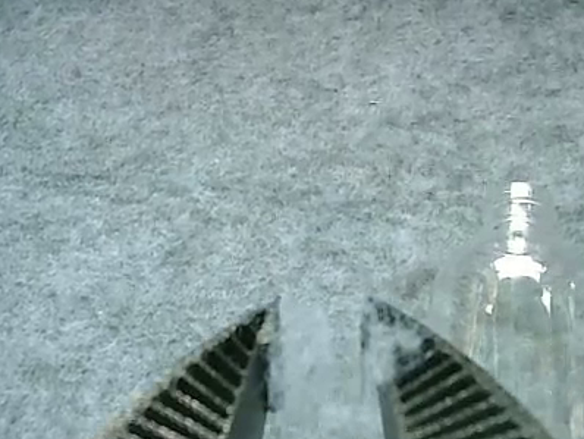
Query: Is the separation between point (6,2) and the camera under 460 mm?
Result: yes
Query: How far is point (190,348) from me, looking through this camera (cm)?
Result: 19.0 cm
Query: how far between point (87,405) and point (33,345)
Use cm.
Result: 2.7 cm
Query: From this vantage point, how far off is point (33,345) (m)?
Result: 0.197 m
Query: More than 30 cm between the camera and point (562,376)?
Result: no
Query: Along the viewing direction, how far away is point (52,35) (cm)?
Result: 27.0 cm
